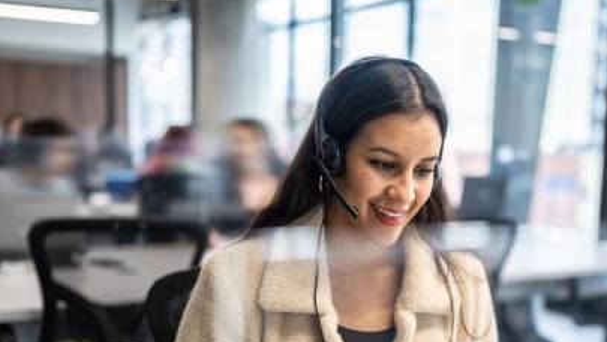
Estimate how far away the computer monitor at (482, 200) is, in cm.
312.3
